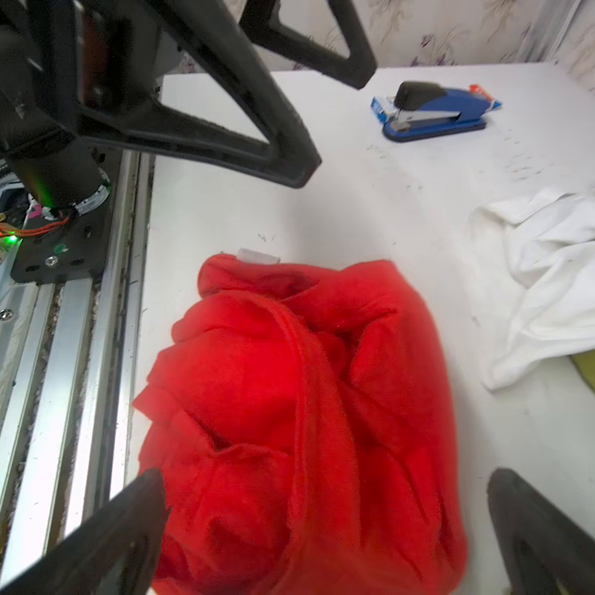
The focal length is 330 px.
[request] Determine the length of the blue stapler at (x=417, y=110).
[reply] 158 mm
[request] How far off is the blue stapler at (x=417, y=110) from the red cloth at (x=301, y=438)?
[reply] 430 mm
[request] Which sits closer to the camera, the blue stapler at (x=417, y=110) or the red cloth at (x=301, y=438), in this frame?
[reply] the red cloth
